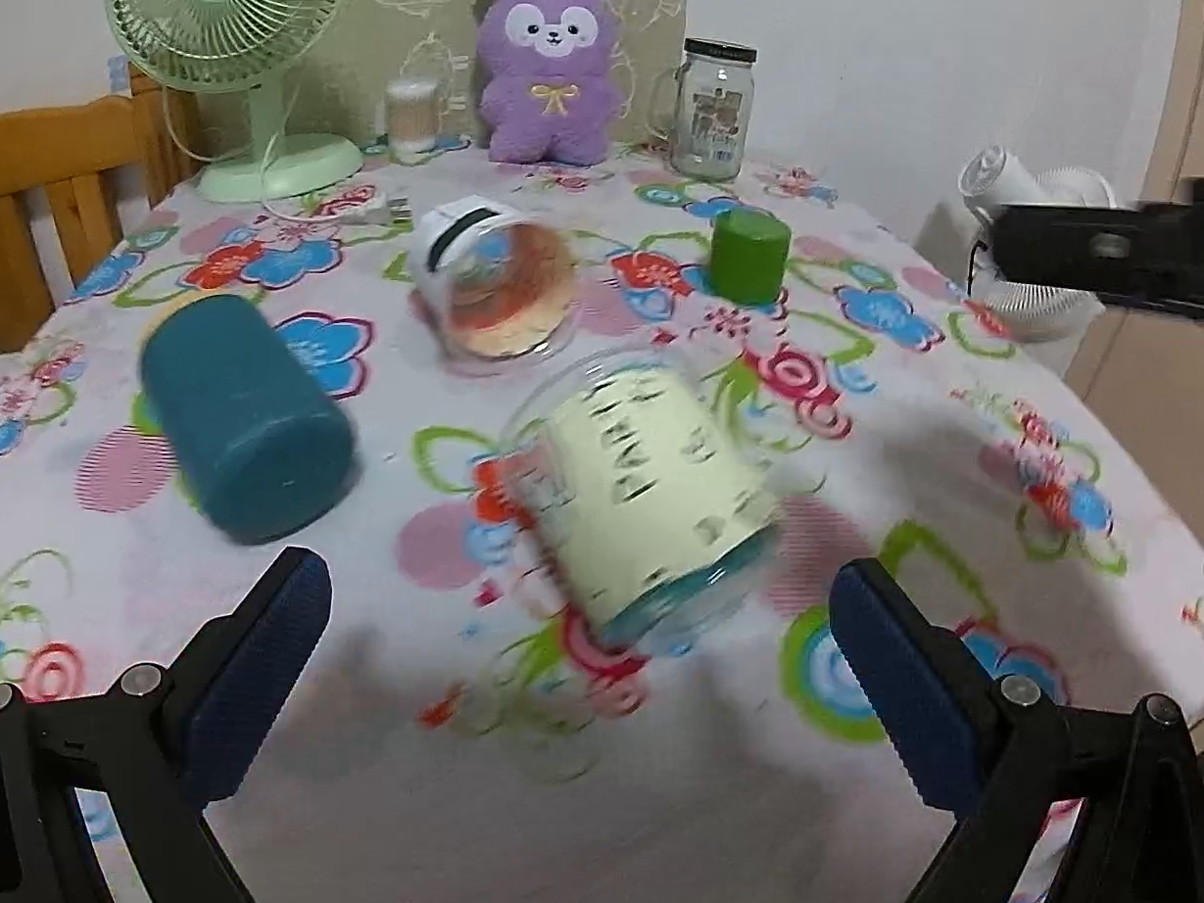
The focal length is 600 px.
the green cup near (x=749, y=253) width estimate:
5.0 cm
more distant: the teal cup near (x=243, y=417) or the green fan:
the green fan
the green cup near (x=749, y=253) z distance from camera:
35.1 cm
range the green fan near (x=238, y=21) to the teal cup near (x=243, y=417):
37.1 cm
